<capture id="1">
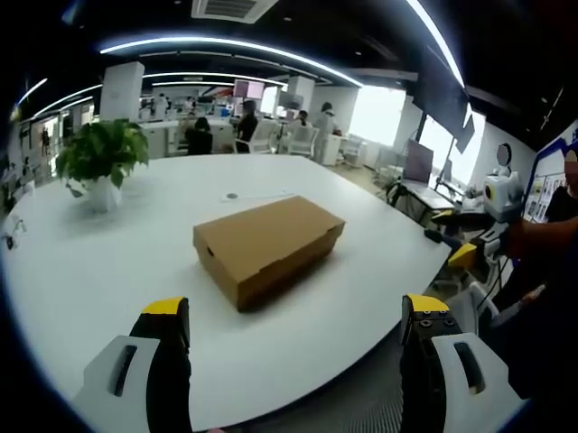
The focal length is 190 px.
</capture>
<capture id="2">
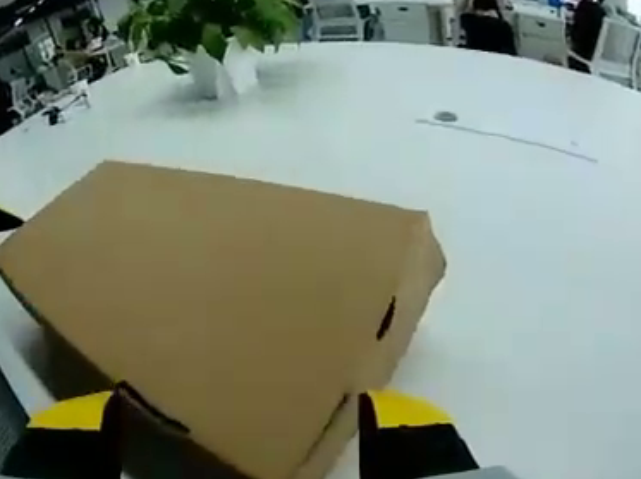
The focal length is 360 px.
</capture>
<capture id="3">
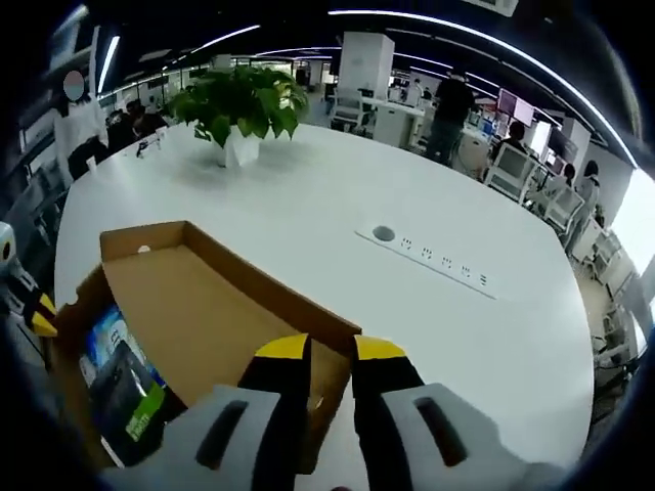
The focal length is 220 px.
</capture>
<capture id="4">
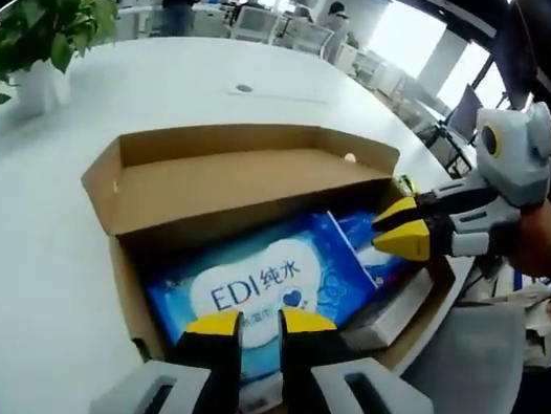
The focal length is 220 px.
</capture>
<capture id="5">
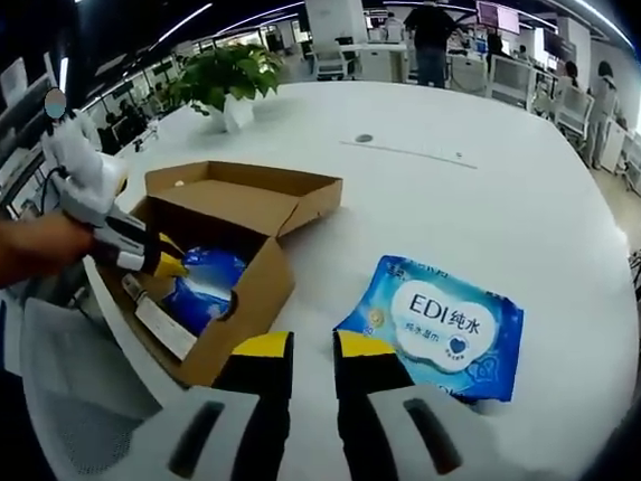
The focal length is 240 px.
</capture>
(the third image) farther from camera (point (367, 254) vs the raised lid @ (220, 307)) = point (367, 254)
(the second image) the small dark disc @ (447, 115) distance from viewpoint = 52cm
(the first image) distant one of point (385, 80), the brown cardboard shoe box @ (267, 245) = point (385, 80)
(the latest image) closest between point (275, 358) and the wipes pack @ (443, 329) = point (275, 358)
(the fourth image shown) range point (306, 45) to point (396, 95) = 263cm
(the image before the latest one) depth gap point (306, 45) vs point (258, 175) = 223cm
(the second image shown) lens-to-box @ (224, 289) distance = 16cm
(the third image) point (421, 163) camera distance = 72cm
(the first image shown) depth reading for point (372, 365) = 23cm
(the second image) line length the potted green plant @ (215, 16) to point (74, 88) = 82cm
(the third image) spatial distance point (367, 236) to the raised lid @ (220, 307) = 26cm
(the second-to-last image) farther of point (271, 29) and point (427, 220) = point (271, 29)
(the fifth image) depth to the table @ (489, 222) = 29cm
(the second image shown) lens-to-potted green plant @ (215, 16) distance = 56cm
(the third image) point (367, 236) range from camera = 38cm
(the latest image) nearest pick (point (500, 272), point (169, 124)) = point (500, 272)
